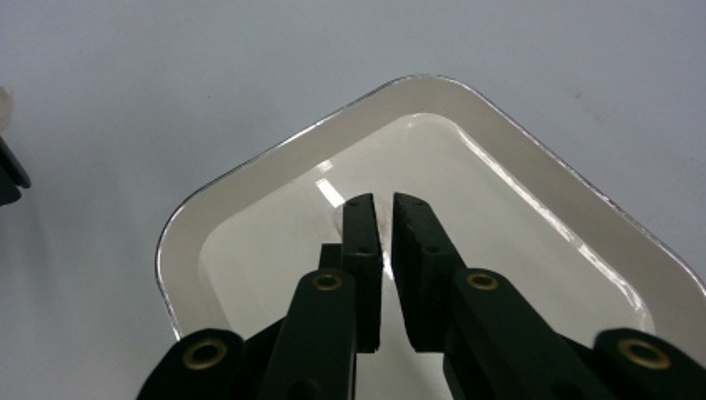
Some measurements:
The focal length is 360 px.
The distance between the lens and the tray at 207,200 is 14.9 cm.
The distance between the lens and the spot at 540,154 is 14.1 cm.
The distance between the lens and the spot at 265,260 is 14.7 cm.
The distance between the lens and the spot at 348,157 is 16.8 cm.
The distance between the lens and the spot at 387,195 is 15.6 cm.
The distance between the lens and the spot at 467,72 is 19.0 cm.
